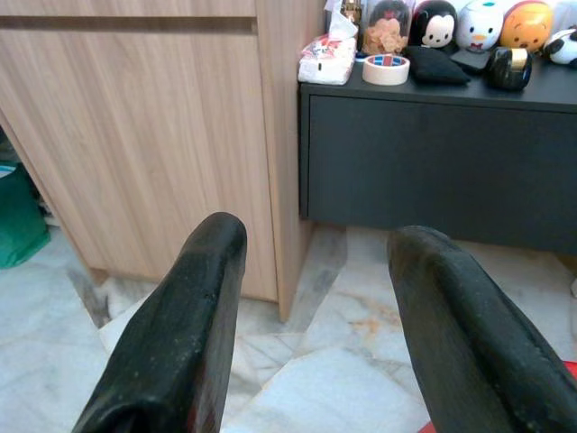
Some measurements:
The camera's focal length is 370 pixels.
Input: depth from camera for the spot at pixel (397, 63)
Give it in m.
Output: ~0.737 metres
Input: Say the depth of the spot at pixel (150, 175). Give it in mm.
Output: ~734 millimetres
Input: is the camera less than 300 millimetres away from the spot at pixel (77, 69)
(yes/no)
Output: no
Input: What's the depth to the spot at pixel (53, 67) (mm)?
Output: ~621 millimetres
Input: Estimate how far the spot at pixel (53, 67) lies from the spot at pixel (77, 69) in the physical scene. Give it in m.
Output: ~0.047 metres
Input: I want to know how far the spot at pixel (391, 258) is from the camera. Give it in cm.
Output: ~10.4 centimetres
